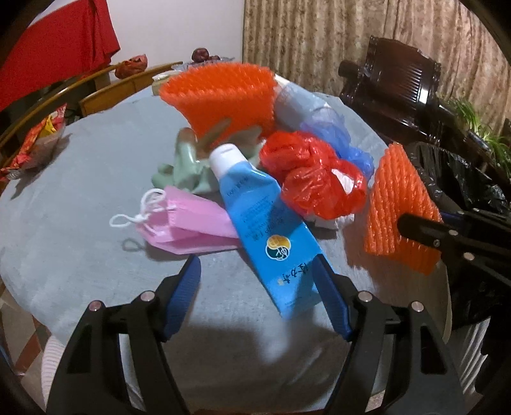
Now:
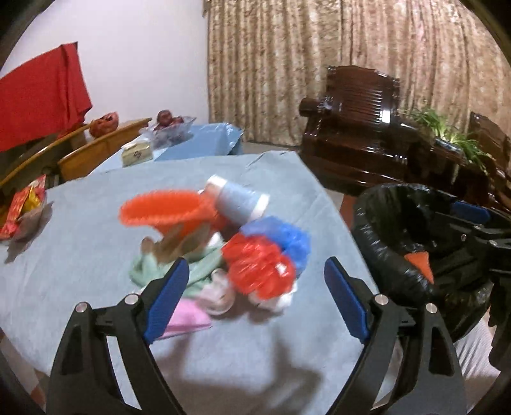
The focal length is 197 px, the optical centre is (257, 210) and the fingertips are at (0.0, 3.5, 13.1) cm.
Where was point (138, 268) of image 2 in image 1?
[166, 171]
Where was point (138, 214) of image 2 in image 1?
[186, 88]
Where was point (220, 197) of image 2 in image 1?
[282, 95]
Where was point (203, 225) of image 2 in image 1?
[254, 127]
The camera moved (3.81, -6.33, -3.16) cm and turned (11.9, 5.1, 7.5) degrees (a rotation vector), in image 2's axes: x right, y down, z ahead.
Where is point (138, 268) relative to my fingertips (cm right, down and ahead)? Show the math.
Same point in image 1: (166, 171)
Lens distortion: too large to triangulate
Depth ≈ 22.3 cm
Right of the camera ≈ -16.2 cm
Down from the camera ≈ 7.9 cm
Offset = (right, down, depth) - fingertips = (-16.2, 7.9, 22.3) - (0.0, 3.5, 13.1) = (-16.2, 4.4, 9.2) cm
If I closed now, would that point be between the fingertips? no
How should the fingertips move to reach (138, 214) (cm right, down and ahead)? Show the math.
Same point in image 1: (186, 88)
Lens distortion: too large to triangulate
Depth ≈ 16.3 cm
Right of the camera ≈ -11.3 cm
Down from the camera ≈ 0.4 cm
Offset = (right, down, depth) - fingertips = (-11.3, 0.4, 16.3) - (0.0, 3.5, 13.1) = (-11.3, -3.1, 3.2) cm
If I closed now, would that point be between the fingertips? no
